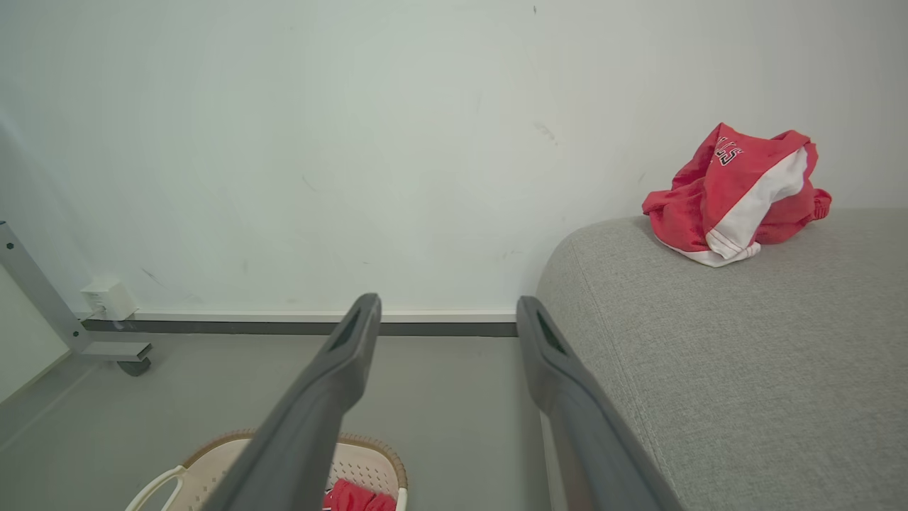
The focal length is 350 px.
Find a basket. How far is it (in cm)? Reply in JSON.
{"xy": [367, 463], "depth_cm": 44.1}
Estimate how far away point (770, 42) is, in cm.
44.1
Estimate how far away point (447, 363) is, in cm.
72.7
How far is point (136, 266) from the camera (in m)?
0.786
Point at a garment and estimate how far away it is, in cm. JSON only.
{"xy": [742, 199], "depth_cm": 29.8}
